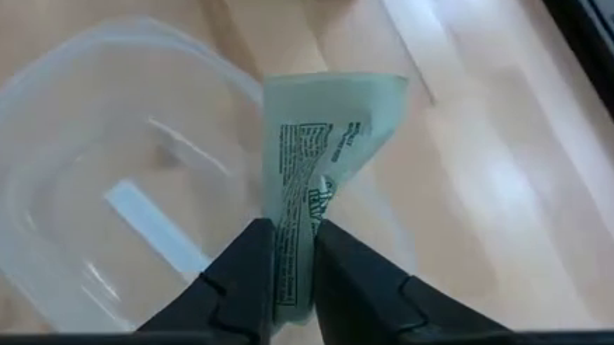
estimated 3D distance, pixel (593, 107) to pixel (461, 132): 11 centimetres
depth to pixel (16, 276): 15 centimetres
true distance pixel (66, 129) to pixel (529, 160): 24 centimetres
